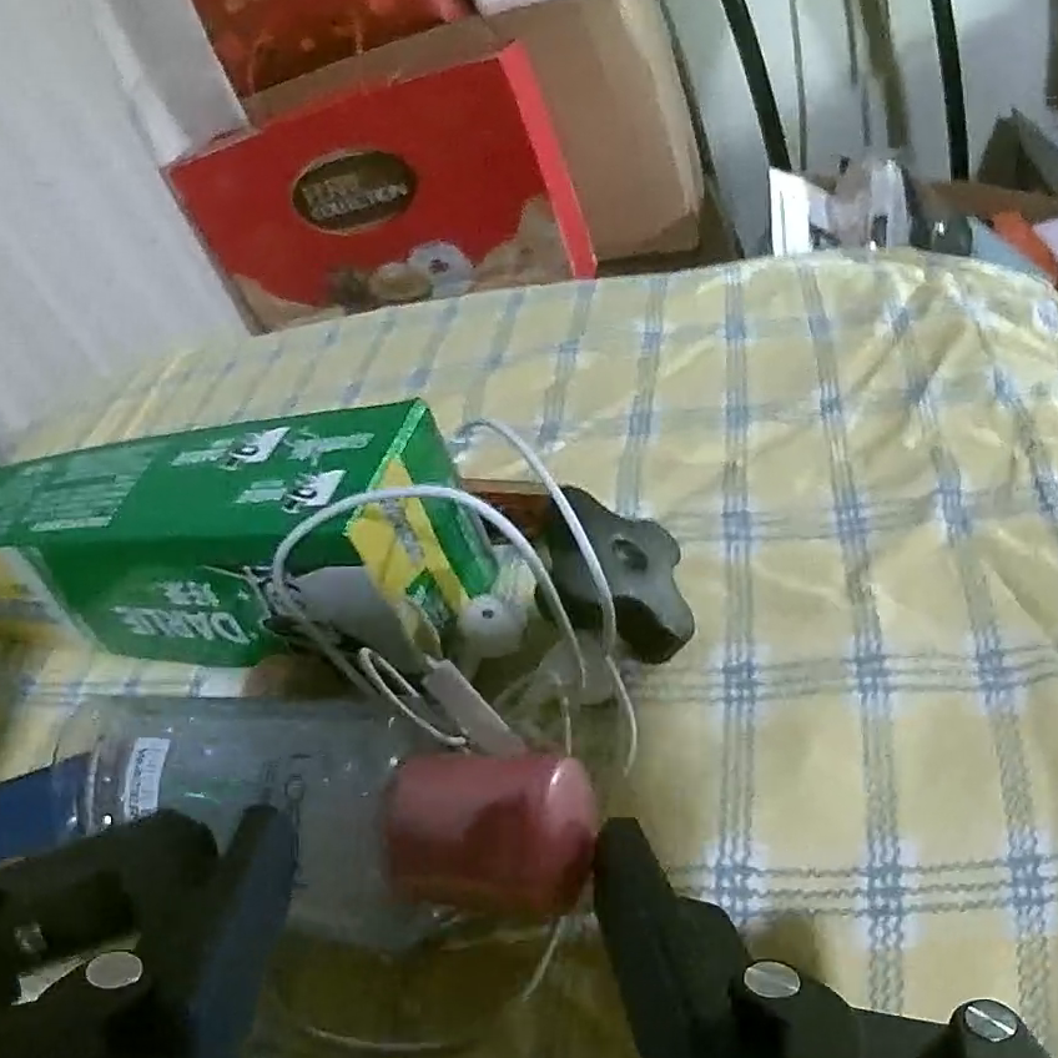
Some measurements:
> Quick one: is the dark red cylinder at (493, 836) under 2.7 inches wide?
yes
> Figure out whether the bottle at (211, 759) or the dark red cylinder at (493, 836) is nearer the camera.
the dark red cylinder
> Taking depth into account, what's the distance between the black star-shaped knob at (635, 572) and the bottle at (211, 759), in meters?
0.097 meters
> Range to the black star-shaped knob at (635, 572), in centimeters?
16.3 centimeters
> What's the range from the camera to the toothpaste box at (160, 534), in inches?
6.6 inches
